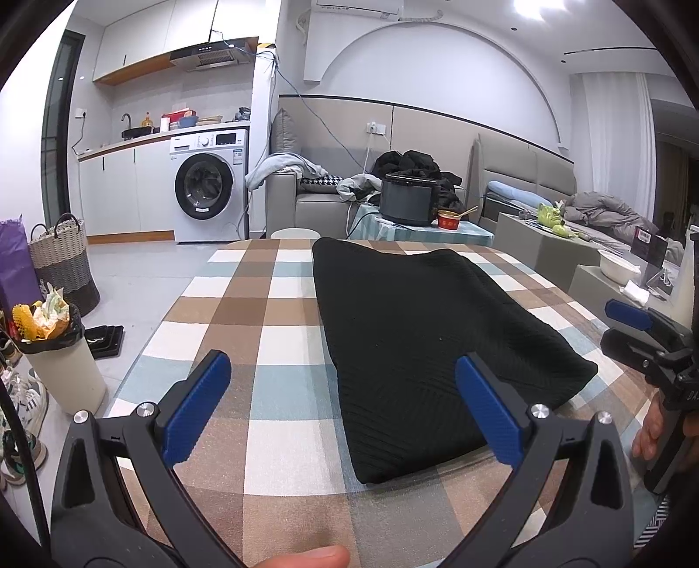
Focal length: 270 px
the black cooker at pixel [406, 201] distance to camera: 125.9 cm
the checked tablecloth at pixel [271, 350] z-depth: 25.3 cm
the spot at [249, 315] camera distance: 30.5 cm
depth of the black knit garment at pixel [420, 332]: 27.5 cm
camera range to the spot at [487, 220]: 294.3 cm
